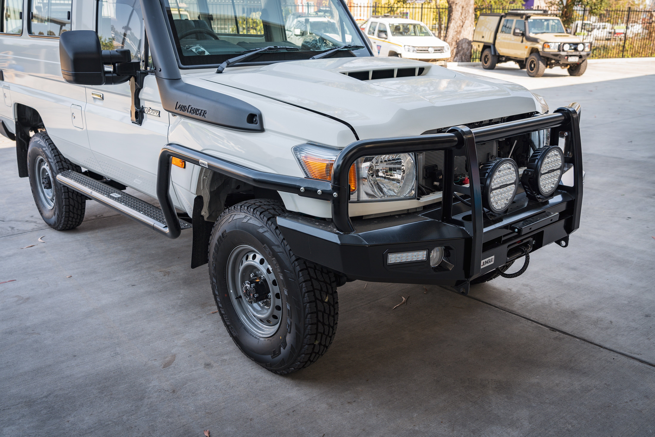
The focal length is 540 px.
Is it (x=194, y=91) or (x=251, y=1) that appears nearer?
(x=194, y=91)

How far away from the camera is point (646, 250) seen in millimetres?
4590

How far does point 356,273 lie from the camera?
2.38 meters

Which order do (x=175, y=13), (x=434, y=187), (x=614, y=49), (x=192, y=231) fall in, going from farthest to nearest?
(x=614, y=49), (x=192, y=231), (x=175, y=13), (x=434, y=187)

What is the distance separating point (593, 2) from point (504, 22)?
26.7 feet

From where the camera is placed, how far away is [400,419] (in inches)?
104

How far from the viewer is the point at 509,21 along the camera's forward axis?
743 inches

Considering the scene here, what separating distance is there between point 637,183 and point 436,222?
5060 mm

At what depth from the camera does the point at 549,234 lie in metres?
2.97

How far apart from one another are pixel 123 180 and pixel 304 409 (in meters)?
2.25

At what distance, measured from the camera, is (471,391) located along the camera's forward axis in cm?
286

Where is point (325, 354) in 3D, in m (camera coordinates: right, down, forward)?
(-0.01, 0.81, 3.23)

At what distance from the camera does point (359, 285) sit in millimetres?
4168

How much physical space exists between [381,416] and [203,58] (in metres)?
2.31

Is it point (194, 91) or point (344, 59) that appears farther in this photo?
point (344, 59)

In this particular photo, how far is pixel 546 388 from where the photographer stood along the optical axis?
288 cm

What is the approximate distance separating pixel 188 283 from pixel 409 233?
2233 mm

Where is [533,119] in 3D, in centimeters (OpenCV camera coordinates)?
(107, -51, 282)

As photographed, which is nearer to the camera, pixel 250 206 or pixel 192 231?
pixel 250 206

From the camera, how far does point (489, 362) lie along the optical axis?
10.3ft

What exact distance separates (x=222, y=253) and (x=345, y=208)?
3.20 ft

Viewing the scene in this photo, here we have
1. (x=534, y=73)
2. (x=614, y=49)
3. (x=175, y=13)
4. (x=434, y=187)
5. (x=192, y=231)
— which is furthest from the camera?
(x=614, y=49)

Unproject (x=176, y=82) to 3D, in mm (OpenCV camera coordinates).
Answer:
(-879, -796, 3172)
